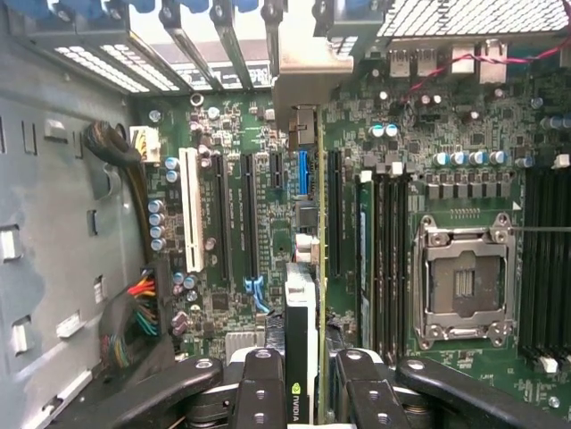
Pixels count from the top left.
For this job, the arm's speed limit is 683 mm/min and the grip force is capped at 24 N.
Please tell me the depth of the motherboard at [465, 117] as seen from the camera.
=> About 0.245 meters
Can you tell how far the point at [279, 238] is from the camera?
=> About 0.258 meters
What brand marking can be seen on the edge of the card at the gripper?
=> NVIDIA, with a green logo
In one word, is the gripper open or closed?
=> Closed
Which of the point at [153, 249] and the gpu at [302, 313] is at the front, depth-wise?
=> The gpu at [302, 313]
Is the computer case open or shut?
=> The computer case is open, with the board inside exposed.
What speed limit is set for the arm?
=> 683 mm/min
